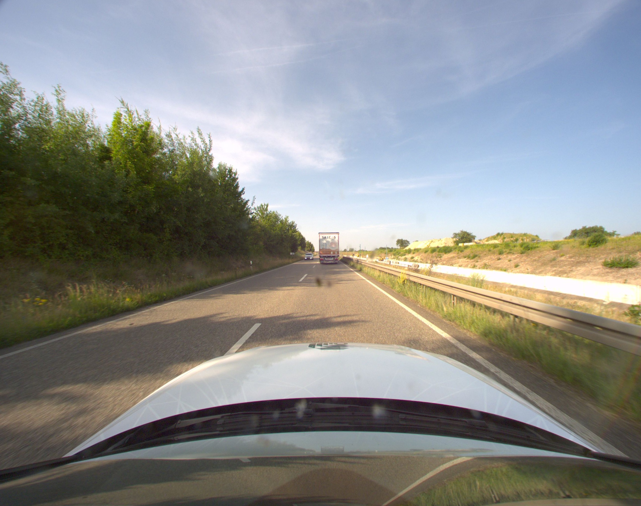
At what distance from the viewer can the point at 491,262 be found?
6140cm

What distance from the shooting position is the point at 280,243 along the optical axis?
47781 millimetres

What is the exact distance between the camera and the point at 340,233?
98.4ft

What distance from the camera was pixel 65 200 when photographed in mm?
9233

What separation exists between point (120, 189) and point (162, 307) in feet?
22.4

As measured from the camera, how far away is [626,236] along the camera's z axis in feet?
137

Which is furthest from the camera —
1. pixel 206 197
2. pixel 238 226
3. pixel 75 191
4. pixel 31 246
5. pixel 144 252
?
pixel 238 226

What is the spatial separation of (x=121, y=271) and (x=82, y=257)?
4.65 feet

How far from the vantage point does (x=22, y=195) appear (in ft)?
27.3

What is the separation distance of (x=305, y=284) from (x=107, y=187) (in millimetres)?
9434

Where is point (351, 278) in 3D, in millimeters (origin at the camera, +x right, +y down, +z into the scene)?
(1608, 1577, 14366)

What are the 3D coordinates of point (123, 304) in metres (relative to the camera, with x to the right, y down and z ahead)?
(-5.55, 1.43, 6.59)

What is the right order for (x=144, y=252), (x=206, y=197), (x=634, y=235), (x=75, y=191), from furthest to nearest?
(x=634, y=235)
(x=206, y=197)
(x=144, y=252)
(x=75, y=191)

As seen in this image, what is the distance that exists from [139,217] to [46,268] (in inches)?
194

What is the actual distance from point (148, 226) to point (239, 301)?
430 inches

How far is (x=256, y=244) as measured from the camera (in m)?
35.9

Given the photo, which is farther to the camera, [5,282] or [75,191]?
[75,191]

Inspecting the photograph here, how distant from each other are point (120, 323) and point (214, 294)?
397 centimetres

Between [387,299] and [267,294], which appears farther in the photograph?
[267,294]

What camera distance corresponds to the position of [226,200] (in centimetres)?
2363

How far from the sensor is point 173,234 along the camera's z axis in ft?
58.1

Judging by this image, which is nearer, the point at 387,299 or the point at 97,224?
the point at 387,299

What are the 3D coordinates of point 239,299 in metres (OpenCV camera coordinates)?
(-2.91, 1.62, 8.20)
